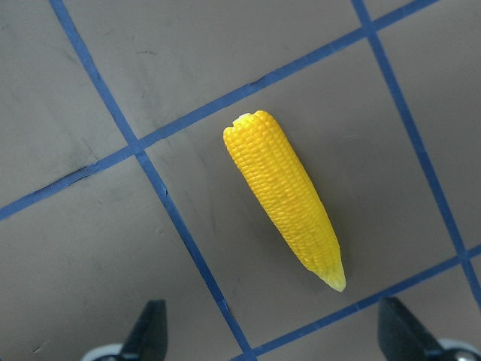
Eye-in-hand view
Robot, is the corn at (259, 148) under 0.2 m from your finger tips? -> Yep
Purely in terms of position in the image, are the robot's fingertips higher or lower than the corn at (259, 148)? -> Lower
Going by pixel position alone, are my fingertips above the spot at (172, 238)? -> Nope
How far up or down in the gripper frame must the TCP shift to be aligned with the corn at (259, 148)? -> Up 0.071 m
